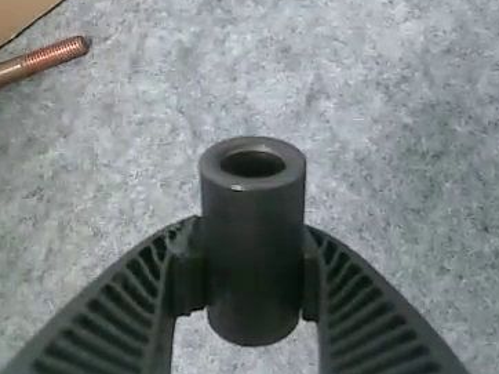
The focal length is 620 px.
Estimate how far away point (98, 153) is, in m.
0.269
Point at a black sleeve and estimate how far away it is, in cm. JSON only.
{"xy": [250, 232], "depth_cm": 11.2}
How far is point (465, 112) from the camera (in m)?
0.233
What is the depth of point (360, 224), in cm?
22.7
